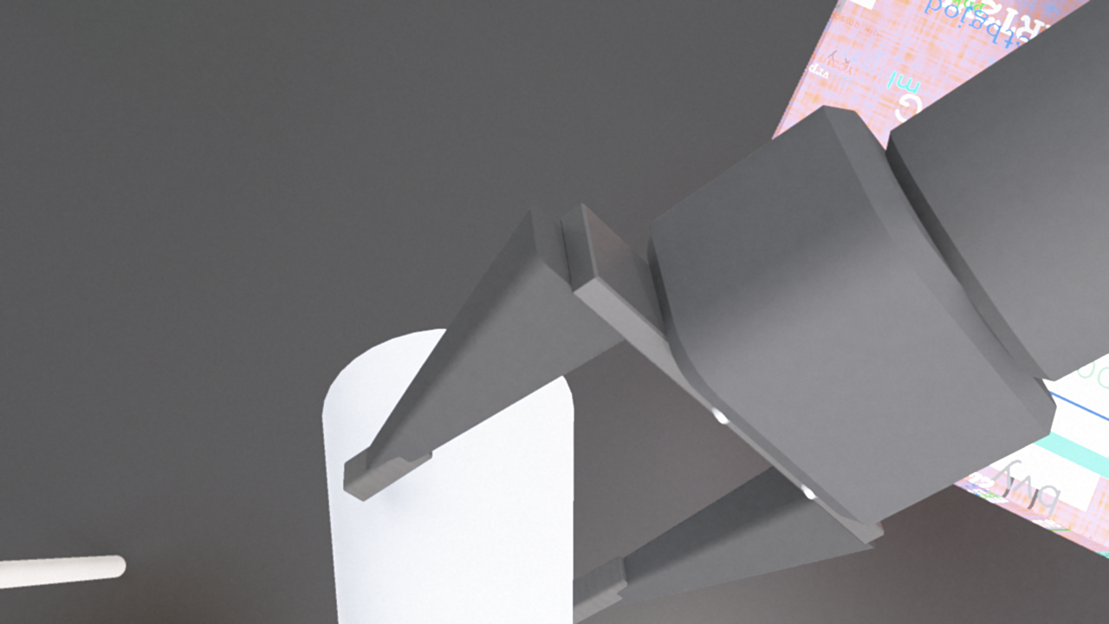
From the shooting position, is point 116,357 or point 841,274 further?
point 116,357

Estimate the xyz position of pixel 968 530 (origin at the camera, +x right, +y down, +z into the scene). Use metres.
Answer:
(0.552, 0.292, 1.475)

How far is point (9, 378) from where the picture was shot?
1.54 metres

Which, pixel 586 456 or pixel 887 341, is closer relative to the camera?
pixel 887 341

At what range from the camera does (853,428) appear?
21.2 cm

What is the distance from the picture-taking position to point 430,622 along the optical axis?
0.23 m

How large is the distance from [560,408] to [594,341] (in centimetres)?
7.6

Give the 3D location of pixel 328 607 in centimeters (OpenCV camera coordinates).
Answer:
(-30.0, 39.2, 147.0)

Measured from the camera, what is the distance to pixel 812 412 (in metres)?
0.21

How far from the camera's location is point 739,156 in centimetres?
158.3

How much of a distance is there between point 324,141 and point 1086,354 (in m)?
1.49

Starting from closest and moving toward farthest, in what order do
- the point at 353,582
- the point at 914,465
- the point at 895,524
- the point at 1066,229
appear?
the point at 1066,229, the point at 914,465, the point at 353,582, the point at 895,524

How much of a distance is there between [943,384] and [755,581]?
1.32 meters

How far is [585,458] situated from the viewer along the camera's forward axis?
1.50 metres

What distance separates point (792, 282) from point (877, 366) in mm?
24

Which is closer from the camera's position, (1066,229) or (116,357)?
(1066,229)

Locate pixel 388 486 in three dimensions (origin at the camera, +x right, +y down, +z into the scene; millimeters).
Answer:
(-38, 40, 253)

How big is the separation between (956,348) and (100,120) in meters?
1.61

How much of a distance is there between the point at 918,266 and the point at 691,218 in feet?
0.16

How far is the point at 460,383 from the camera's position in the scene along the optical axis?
220 millimetres

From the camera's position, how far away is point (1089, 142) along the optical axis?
0.599 feet

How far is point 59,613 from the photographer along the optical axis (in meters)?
1.47

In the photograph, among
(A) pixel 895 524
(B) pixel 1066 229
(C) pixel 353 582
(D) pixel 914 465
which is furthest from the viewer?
(A) pixel 895 524
